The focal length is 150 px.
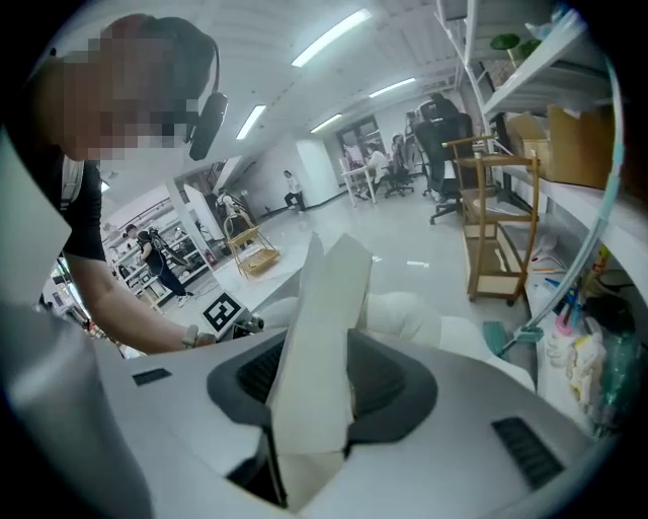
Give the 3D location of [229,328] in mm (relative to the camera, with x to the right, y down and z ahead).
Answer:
(-145, 111, 196)

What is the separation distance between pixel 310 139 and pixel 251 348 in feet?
19.511

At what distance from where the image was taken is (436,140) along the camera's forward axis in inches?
36.33

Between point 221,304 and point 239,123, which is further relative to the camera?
point 239,123

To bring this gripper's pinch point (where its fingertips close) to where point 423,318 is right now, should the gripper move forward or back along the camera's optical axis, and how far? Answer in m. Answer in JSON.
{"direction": "forward", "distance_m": 0.315}

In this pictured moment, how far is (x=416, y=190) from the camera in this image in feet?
9.396

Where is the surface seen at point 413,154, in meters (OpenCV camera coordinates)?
(1.234, -1.415, 1.725)

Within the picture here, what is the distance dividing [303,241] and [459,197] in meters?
2.207

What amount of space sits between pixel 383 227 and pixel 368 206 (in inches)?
52.89

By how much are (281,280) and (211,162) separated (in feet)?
17.008

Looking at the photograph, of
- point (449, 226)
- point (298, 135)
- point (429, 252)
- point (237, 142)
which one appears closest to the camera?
point (429, 252)

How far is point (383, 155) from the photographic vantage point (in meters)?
2.688

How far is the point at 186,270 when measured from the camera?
302.7 cm

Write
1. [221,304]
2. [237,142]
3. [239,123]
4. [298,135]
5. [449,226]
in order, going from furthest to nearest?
1. [298,135]
2. [237,142]
3. [239,123]
4. [449,226]
5. [221,304]

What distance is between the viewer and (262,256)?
0.934m

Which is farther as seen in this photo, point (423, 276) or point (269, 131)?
point (269, 131)

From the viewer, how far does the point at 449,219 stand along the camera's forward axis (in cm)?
140.6

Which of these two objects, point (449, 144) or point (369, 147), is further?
point (369, 147)

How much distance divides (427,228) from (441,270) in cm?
71.8

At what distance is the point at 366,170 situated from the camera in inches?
106.95

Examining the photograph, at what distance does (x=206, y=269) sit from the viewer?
3.328 metres

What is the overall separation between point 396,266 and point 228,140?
4758 mm

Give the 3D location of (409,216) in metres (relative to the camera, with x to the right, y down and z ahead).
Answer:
(1.139, -0.532, 1.876)

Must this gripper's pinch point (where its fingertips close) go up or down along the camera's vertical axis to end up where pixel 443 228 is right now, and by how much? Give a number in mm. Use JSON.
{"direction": "up", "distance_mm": 329}

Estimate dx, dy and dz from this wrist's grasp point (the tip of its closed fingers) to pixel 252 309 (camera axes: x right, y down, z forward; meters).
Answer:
(-0.272, 0.154, 0.429)

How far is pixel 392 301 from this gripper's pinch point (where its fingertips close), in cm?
46.7

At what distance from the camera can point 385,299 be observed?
1.659 feet
